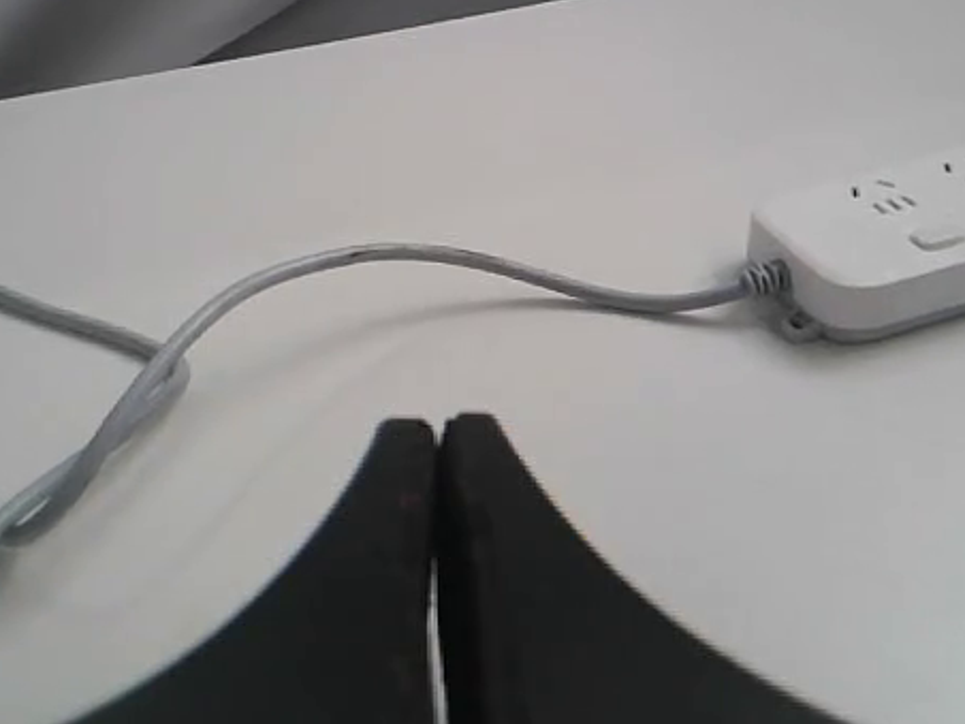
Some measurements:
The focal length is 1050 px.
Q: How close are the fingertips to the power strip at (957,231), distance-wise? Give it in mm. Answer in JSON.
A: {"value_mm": 317}
